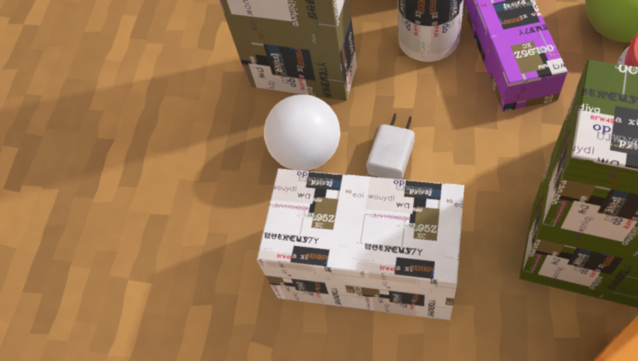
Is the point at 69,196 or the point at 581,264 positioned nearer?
the point at 581,264

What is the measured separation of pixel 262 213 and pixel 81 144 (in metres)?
0.181

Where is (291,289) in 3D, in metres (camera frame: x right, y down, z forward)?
(-0.019, 0.075, 0.435)

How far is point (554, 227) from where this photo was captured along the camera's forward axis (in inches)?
14.31

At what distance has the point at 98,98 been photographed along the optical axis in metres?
0.572

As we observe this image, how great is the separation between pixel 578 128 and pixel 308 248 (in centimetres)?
17.2

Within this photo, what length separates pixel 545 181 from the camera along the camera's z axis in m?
0.409

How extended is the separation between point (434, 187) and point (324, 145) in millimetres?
101

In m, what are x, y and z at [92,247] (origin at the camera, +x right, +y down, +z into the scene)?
(-0.178, 0.053, 0.498)

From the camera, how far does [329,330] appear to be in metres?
0.442

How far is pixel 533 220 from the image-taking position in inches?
17.11

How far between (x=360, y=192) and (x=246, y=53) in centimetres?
17.8

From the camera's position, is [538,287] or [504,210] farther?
[504,210]

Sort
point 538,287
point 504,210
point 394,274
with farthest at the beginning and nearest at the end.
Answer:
point 504,210, point 538,287, point 394,274

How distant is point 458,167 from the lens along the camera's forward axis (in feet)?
1.615

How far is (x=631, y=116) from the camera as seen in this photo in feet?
1.000

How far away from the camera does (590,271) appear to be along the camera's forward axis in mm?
398

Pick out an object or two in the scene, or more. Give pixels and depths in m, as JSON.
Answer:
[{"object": "box", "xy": [363, 242], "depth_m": 0.390}, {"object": "ball", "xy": [302, 132], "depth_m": 0.461}, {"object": "plug", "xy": [390, 151], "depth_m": 0.485}]
